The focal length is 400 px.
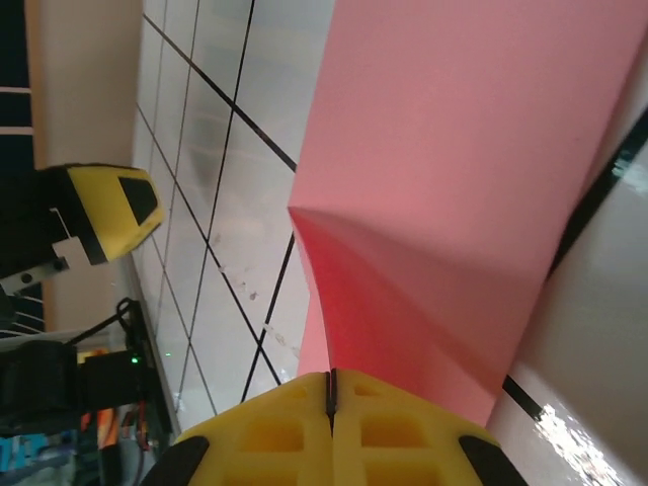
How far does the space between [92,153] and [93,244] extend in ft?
1.445

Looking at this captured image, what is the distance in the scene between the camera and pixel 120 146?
0.608 meters

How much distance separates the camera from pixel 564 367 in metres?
0.089

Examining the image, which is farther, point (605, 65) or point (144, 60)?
point (144, 60)

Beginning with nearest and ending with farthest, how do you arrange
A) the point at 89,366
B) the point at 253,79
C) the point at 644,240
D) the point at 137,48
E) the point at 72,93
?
the point at 644,240, the point at 253,79, the point at 89,366, the point at 137,48, the point at 72,93

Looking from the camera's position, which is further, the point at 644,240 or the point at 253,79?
the point at 253,79

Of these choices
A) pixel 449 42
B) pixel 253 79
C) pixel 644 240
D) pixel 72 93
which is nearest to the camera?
pixel 644 240

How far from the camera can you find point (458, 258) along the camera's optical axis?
108mm

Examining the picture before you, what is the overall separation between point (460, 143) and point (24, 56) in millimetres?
606

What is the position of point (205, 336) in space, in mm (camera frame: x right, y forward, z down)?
(-91, 305, 68)

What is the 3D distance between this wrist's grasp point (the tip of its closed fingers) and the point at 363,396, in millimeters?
16

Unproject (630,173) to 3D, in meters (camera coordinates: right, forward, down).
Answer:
(0.060, 0.077, -0.014)

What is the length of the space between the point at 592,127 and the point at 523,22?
3.1 centimetres

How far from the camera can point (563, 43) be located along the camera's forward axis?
3.37 inches

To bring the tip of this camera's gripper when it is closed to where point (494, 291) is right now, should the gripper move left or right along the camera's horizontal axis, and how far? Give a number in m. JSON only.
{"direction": "right", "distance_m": 0.041}

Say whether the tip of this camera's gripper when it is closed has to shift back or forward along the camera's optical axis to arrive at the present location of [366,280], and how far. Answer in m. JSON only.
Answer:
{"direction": "forward", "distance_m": 0.043}

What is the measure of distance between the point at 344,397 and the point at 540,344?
1.97 inches

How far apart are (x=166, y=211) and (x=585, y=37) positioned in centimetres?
37.0

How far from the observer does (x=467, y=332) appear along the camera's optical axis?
4.21 inches

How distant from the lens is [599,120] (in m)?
0.081

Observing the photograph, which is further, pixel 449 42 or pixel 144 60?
pixel 144 60

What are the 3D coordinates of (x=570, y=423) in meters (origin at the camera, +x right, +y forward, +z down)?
(0.055, 0.088, 0.039)

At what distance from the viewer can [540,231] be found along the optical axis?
9.1 centimetres

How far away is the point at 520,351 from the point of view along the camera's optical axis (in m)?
0.097

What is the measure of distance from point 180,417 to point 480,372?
353 millimetres

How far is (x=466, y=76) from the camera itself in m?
0.105

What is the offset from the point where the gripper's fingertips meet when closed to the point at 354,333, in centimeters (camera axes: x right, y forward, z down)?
(0.8, 3.8, -0.6)
